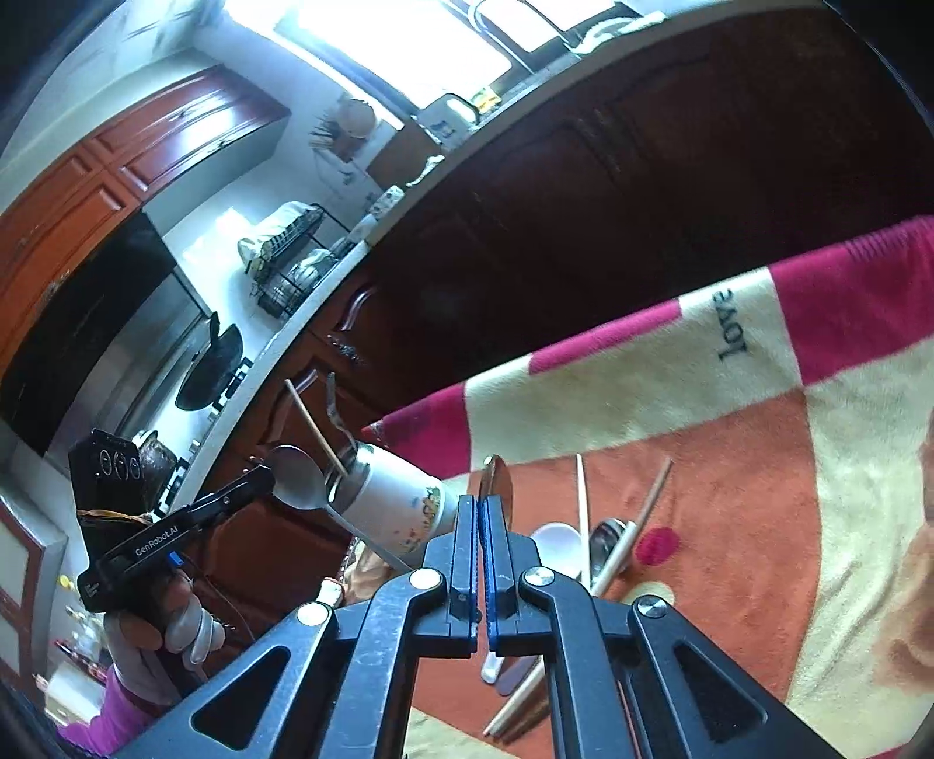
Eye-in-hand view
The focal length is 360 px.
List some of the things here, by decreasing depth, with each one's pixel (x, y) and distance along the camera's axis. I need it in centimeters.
1. black dish rack: [280, 295]; 133.1 cm
2. white electric kettle: [451, 118]; 95.9 cm
3. black frying pan: [211, 372]; 86.1 cm
4. white ceramic mug: [400, 506]; 34.5 cm
5. white spoon: [558, 544]; 26.8 cm
6. wooden chopstick: [620, 553]; 21.3 cm

